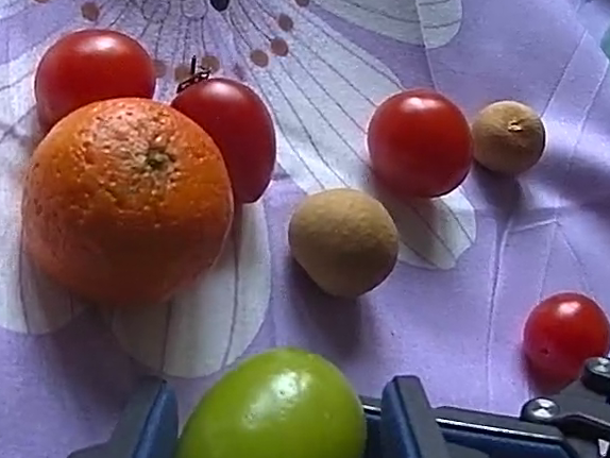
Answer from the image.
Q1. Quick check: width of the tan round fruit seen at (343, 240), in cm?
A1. ~3cm

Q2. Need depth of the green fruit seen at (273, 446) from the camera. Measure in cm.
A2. ~10cm

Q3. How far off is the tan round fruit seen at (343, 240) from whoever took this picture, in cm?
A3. ~15cm

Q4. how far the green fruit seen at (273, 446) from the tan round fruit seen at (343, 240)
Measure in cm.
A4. ~6cm

